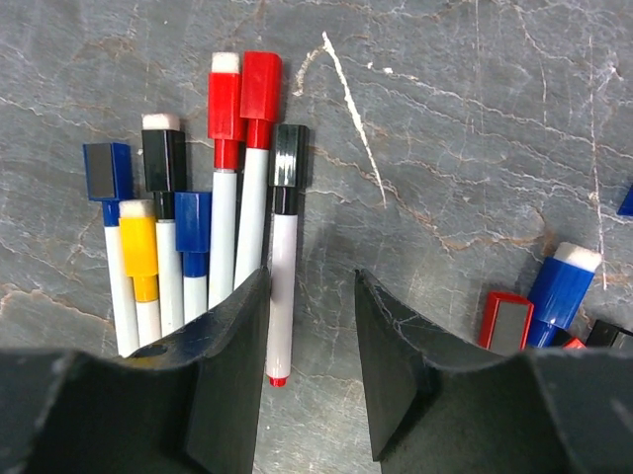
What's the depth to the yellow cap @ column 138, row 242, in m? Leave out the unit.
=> 0.152
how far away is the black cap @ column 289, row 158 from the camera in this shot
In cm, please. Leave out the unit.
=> 14.1
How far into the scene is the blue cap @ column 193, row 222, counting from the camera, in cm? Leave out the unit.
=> 14.8
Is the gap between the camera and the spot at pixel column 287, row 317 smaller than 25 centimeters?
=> Yes.
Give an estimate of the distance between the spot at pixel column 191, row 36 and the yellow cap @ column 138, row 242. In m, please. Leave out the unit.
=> 0.084
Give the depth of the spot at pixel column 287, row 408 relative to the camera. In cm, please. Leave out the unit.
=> 16.7
